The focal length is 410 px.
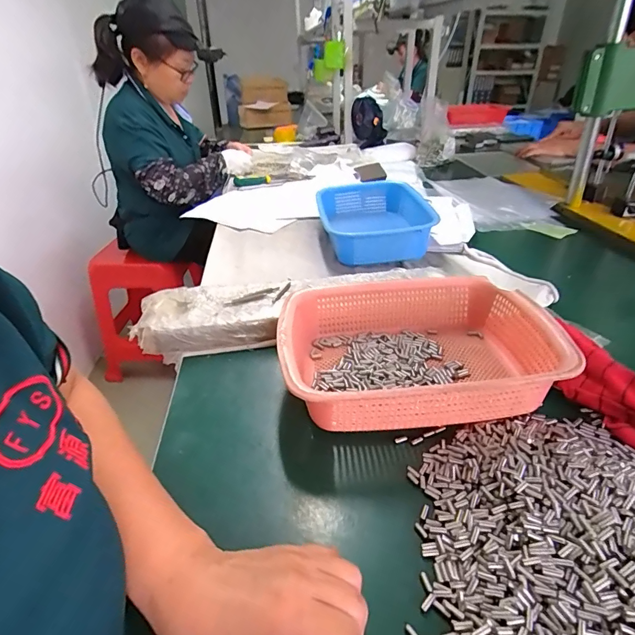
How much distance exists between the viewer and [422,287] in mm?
541

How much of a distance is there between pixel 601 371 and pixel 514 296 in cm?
12.3

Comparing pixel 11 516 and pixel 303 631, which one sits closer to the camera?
pixel 11 516

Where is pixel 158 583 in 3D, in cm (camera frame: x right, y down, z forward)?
(-9.7, 16.3, 25.2)

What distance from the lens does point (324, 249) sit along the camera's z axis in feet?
2.687

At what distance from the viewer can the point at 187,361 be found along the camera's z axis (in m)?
0.528

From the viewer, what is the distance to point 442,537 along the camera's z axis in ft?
1.062

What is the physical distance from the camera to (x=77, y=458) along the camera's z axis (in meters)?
0.209

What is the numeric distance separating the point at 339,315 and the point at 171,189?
815mm

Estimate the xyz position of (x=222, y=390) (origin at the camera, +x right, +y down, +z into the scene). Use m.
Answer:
(-0.111, 0.086, 0.483)

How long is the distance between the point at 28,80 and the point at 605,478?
225.9cm

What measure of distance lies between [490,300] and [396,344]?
135 millimetres

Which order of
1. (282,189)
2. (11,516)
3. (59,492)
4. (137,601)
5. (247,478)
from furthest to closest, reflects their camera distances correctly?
1. (282,189)
2. (247,478)
3. (137,601)
4. (59,492)
5. (11,516)

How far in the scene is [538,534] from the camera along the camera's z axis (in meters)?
0.310

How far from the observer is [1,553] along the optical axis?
0.523 feet

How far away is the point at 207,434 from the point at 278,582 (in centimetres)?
20.4

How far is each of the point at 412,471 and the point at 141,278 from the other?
128.1 cm

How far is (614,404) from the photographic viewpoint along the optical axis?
1.371ft

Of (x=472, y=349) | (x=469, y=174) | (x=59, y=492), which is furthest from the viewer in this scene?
(x=469, y=174)

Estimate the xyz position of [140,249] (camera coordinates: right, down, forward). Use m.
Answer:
(-0.581, -0.223, 1.354)

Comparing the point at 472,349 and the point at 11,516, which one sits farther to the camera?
the point at 472,349

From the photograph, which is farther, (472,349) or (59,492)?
(472,349)

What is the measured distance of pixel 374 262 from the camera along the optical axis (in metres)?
0.731
